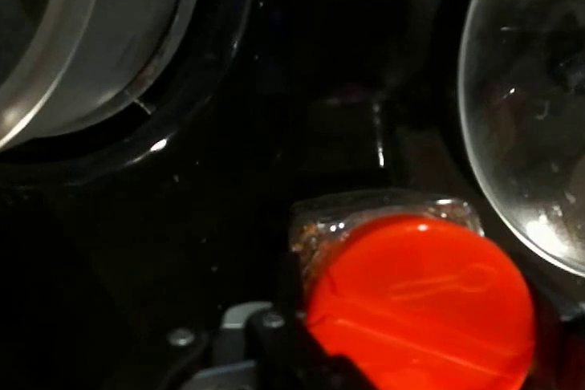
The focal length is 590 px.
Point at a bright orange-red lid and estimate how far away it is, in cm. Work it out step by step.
Position in the image: (420, 307)
Endpoints: (340, 249), (522, 382)
Size in pixels = √((522 - 340)² + (382 - 249)²) = 225 px
Physical size ≈ 5.5 cm
Distance = focal length × physical size / size in pixels = 590 × 5.5 / 225 = 14.4 cm
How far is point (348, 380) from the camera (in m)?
0.096
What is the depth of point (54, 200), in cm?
30.4
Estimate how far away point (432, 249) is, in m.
0.142
